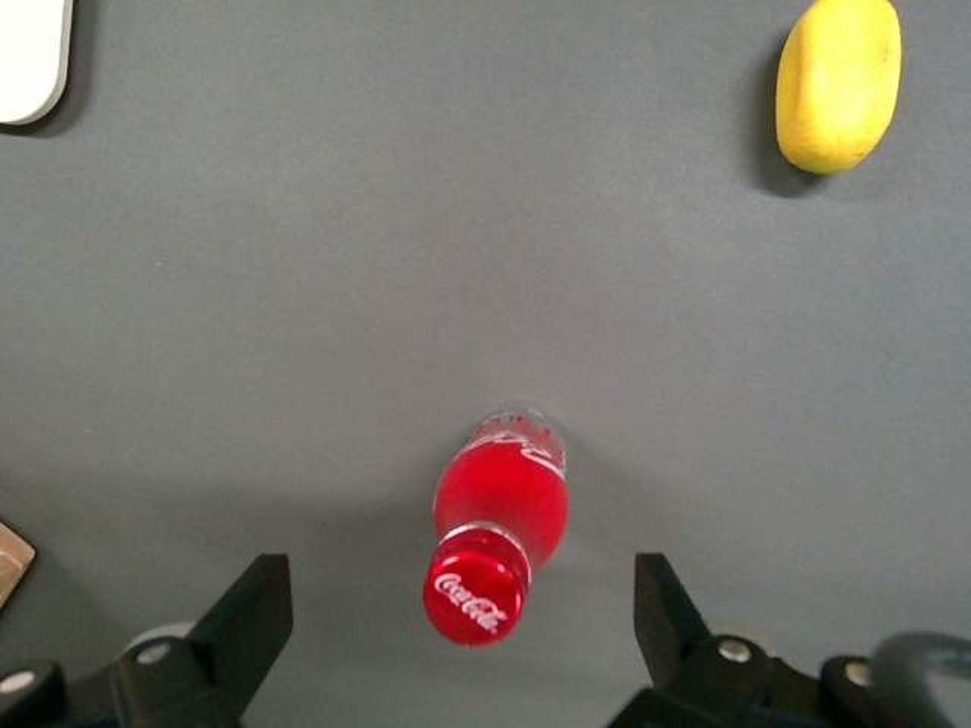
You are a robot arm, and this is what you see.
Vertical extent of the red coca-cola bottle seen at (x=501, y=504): 188 millimetres
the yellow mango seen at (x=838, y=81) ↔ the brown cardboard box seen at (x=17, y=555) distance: 510 millimetres
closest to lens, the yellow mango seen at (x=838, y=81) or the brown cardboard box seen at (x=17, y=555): the yellow mango
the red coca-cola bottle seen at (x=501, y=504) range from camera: 184 millimetres
